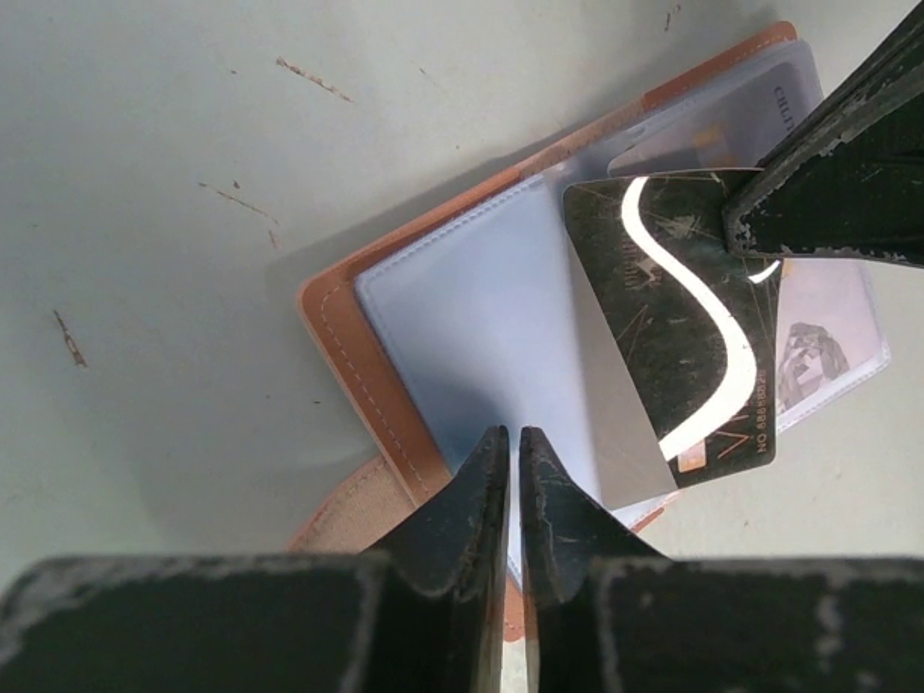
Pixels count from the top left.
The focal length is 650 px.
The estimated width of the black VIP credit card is 42 millimetres.
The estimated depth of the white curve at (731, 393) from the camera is 172 millimetres.
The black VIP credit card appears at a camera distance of 160 millimetres.
